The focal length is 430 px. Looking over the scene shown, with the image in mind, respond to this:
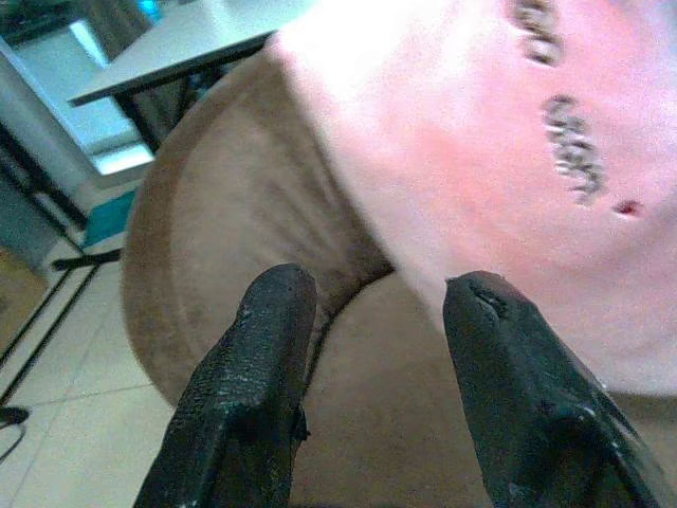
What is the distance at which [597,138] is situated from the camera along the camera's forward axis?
9.16 inches

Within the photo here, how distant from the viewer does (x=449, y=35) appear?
0.846 ft

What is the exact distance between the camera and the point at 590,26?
0.21m

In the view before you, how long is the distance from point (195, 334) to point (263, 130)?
29.6 cm

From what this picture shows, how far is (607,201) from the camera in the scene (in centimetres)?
24.8

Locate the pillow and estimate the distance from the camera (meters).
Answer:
(496,138), 0.266 meters

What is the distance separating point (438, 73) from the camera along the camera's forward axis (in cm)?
27.4

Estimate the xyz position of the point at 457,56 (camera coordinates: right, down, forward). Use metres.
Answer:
(0.067, -0.118, 0.259)

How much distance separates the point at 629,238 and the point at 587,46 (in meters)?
0.12

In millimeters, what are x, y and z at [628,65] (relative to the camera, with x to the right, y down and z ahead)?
(136, -90, 208)

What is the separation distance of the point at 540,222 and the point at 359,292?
0.48 meters

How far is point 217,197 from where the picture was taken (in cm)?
55.6

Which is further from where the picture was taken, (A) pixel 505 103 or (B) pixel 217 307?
(B) pixel 217 307

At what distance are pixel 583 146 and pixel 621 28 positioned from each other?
59mm

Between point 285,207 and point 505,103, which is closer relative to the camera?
point 505,103

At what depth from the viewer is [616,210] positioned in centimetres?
24.9

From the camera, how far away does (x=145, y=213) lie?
21.20 inches

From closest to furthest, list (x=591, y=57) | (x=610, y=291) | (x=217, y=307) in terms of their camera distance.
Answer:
(x=591, y=57)
(x=610, y=291)
(x=217, y=307)
